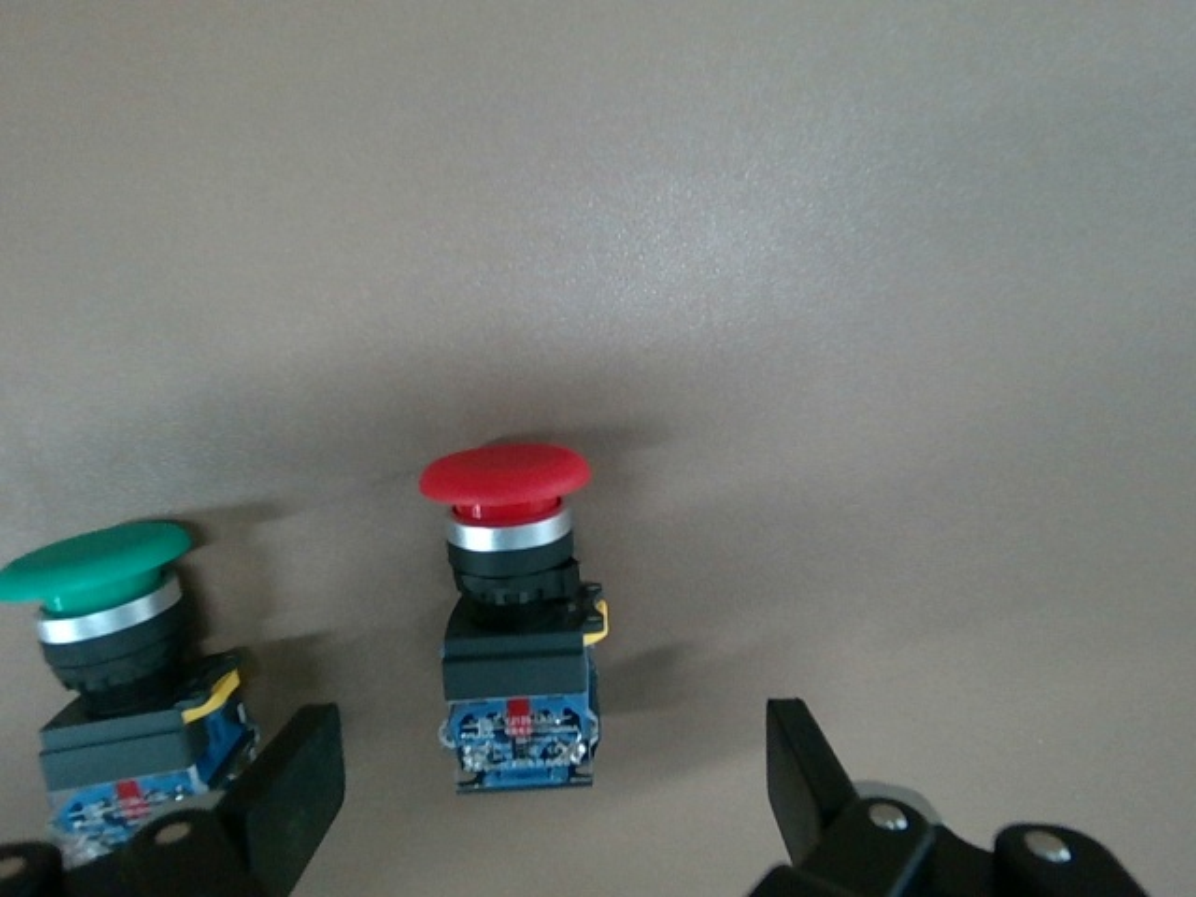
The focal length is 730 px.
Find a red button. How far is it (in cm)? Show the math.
Position in the image: (492, 484)
Opposite edges: (419, 484), (585, 484)
Size in the image = 585 − 419 = 166 px
Actual size ≈ 3.8 cm
Distance from the camera = focal length × actual size ÷ size in the image = 730 × 3.8 ÷ 166 = 16.7 cm
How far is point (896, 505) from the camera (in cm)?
19.2
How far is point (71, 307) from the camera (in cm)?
17.7
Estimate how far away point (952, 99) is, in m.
0.176
